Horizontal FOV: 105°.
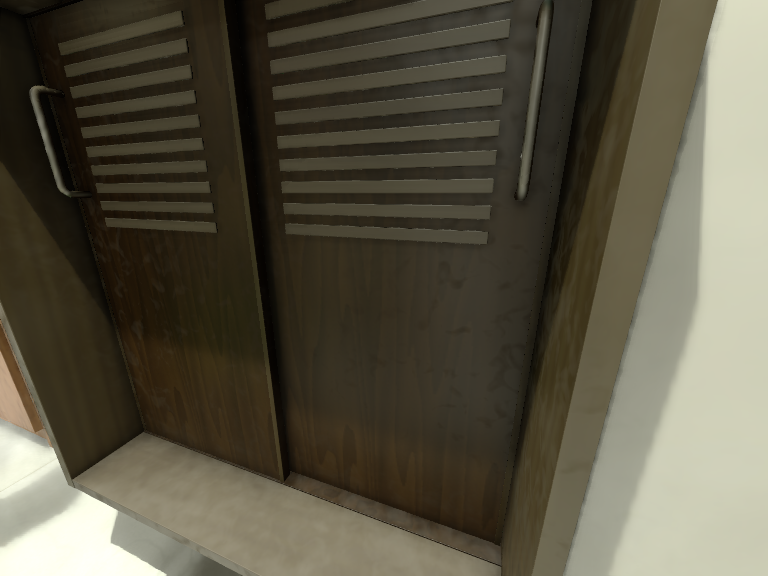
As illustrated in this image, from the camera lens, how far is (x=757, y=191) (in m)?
0.197

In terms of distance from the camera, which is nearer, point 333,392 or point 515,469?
point 515,469

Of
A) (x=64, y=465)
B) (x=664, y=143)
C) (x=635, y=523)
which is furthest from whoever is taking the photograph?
(x=64, y=465)

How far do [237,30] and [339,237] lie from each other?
256 mm

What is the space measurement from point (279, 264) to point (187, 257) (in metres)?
0.149

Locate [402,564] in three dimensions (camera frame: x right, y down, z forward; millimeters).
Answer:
(25, 376, 405)

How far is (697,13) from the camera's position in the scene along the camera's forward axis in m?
0.127

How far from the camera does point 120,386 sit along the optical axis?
58.0 cm

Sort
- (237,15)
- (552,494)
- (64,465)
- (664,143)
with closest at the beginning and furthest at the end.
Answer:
(664,143) < (552,494) < (237,15) < (64,465)

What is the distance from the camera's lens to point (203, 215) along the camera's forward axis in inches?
16.12

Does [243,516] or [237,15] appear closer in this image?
[237,15]

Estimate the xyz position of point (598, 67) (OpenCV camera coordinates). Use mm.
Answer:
(152, -156, 210)

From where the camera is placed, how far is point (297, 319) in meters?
0.433

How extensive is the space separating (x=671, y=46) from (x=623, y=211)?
0.072 meters

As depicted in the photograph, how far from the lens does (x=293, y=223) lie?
15.36 inches

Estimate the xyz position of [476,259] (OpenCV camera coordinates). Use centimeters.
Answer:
(10.1, -3.1, 32.4)

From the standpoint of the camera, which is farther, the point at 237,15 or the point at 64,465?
the point at 64,465

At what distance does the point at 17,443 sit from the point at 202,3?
1330mm

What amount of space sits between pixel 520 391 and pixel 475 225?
201 mm

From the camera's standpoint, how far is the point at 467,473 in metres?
0.407

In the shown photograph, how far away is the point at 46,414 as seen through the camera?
19.02 inches

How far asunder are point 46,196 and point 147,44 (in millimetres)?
294

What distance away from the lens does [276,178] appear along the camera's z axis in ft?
1.247
